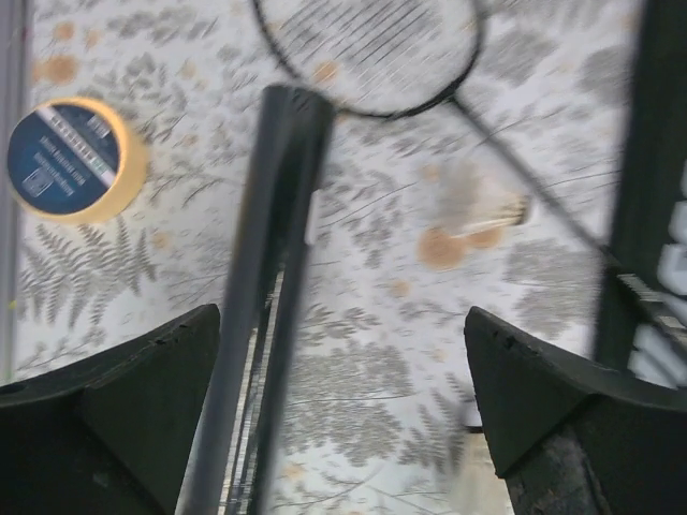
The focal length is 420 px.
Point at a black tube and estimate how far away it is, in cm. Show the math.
Position in the image: (296, 118)
Opposite edges: (233, 452), (305, 90)
Apparent size = √((305 - 233)² + (452 - 90)²) = 369 px
Physical size ≈ 27.9 cm
Depth = focal length × physical size / apparent size = 420 × 27.9 / 369 = 31.8 cm
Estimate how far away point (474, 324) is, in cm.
13.7
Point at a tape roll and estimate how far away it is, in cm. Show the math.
Position in the image: (77, 163)
Opposite edges: (77, 97), (77, 222)
Apparent size = 222 - 97 = 125 px
Physical size ≈ 10.5 cm
Depth = focal length × physical size / apparent size = 420 × 10.5 / 125 = 35.3 cm
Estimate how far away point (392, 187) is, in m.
0.38
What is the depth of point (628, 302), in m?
0.36
